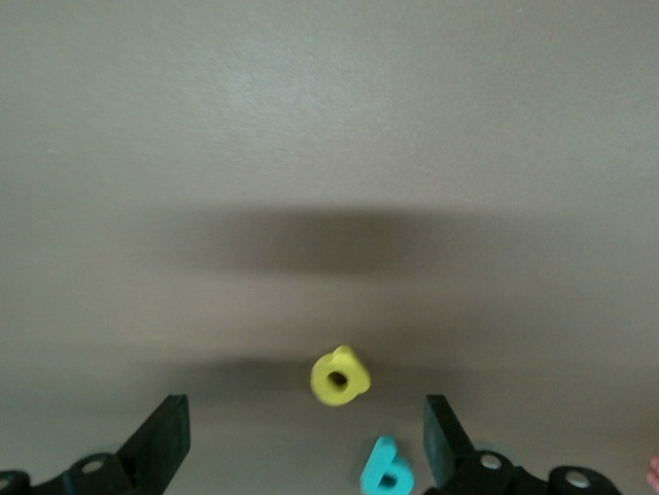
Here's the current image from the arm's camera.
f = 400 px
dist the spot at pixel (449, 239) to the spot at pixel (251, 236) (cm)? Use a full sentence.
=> distance from the spot at pixel (449, 239) to the spot at pixel (251, 236) is roughly 9.1 cm
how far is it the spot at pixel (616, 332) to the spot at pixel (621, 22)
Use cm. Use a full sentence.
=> The vector from the spot at pixel (616, 332) to the spot at pixel (621, 22) has a length of 14.1 cm.
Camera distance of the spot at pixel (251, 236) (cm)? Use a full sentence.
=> The distance from the camera to the spot at pixel (251, 236) is 18.3 cm.
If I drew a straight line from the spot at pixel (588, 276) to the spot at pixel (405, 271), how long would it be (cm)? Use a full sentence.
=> The distance from the spot at pixel (588, 276) to the spot at pixel (405, 271) is 8.9 cm.
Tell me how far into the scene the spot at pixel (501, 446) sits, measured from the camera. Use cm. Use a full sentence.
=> The z-distance from the camera to the spot at pixel (501, 446) is 21.0 cm.
